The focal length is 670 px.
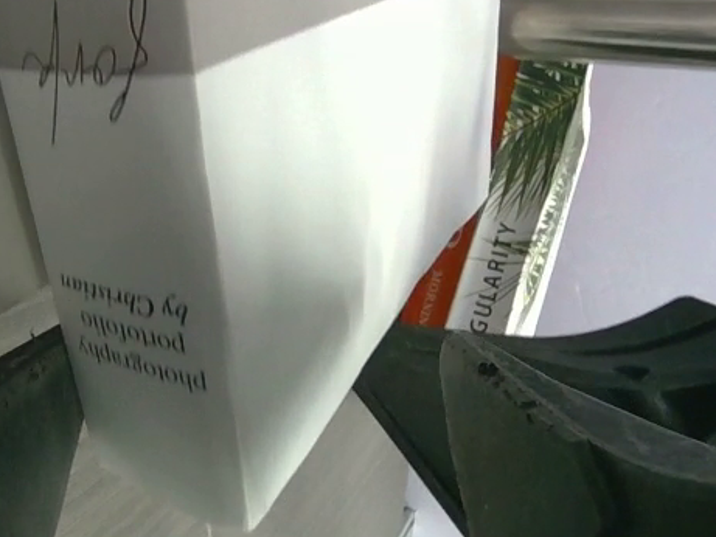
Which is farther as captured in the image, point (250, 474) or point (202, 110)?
point (250, 474)

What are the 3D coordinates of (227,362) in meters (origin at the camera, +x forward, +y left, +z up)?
(0.105, 0.021, -0.015)

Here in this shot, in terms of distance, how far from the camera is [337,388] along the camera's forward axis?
0.492ft

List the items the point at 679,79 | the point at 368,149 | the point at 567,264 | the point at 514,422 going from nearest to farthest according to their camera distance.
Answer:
the point at 514,422 < the point at 368,149 < the point at 679,79 < the point at 567,264

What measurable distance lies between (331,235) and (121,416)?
52mm

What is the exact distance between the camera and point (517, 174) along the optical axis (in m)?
0.425

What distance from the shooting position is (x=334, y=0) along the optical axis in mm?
115

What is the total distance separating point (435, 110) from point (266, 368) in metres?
0.092

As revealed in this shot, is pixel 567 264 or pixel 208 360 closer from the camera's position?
pixel 208 360

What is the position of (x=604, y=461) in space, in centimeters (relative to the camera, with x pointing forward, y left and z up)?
(7.9, -2.7, -2.2)

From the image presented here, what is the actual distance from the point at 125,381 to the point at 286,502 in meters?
0.340

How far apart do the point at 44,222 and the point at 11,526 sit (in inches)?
1.90

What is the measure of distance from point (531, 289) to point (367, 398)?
11.57 inches

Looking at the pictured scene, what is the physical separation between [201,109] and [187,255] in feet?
0.072

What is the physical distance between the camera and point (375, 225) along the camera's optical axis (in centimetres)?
15.1

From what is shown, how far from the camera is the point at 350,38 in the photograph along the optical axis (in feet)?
0.405

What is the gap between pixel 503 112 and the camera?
0.430 meters

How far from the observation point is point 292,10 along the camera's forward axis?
0.103m

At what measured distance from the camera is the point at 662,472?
0.071 m

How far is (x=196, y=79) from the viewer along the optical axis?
8.4cm

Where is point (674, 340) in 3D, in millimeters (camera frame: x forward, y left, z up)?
(209, -91, -21)

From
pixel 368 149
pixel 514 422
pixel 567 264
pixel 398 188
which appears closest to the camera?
pixel 514 422

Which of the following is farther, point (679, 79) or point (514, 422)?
point (679, 79)
